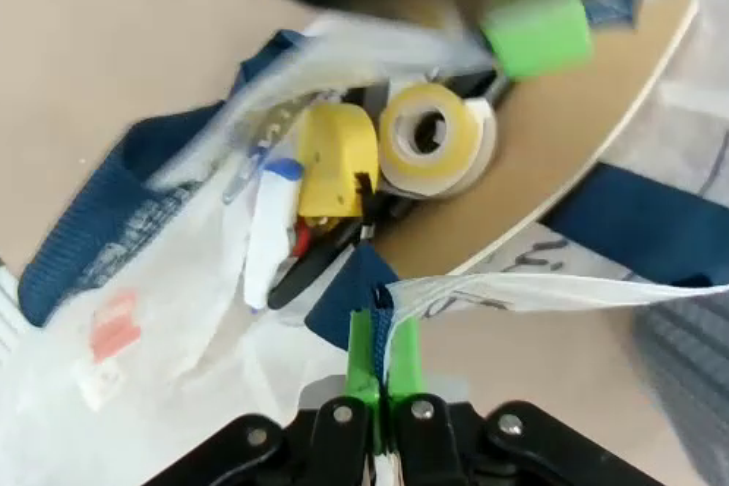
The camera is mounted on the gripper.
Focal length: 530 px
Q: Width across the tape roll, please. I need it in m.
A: 0.062
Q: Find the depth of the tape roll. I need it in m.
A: 0.278
